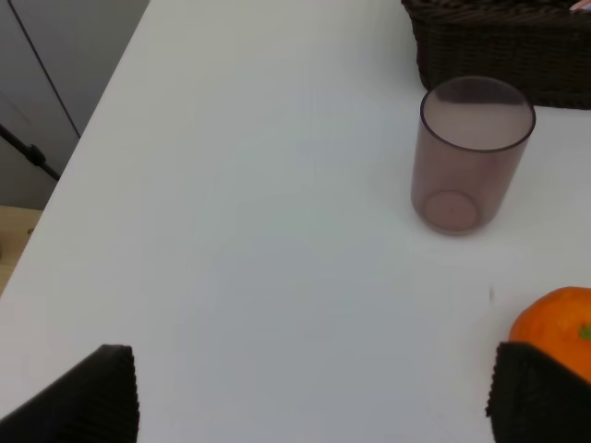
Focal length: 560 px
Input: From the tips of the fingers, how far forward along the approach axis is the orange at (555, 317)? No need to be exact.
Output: Approximately 17 centimeters
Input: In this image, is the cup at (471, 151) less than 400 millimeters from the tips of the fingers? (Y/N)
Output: Y
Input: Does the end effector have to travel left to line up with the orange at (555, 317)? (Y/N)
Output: N
